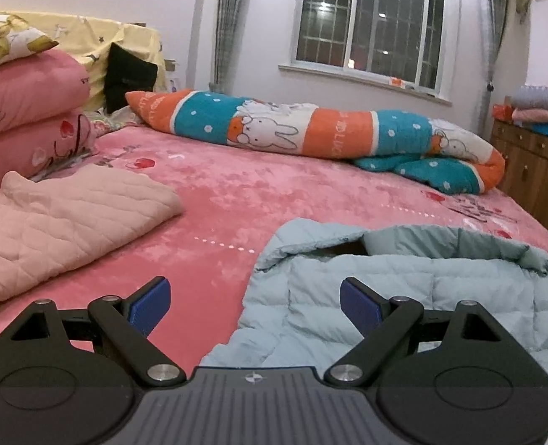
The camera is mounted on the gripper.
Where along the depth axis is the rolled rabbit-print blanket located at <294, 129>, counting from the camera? ~38.0 inches.
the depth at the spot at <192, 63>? ~87.1 inches.
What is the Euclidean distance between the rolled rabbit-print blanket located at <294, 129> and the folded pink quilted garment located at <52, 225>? ~30.7 inches.
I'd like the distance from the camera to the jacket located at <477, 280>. ~10.2 inches.
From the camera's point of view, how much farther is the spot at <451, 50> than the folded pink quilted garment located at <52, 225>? ~60.3 inches.
